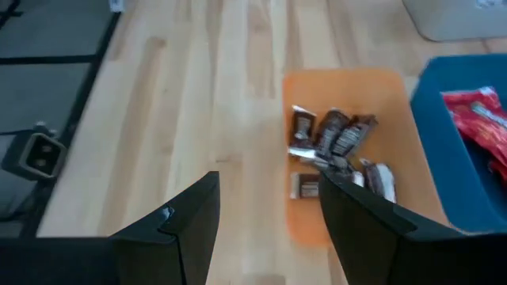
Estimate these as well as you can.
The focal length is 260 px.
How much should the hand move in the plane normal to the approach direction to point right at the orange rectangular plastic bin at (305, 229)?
Right: 4.4 cm, down: 12.6 cm.

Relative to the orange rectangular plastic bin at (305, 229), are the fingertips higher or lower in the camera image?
Higher.

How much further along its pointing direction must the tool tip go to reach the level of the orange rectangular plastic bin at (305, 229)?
12.3 cm.

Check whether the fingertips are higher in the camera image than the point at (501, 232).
Yes.

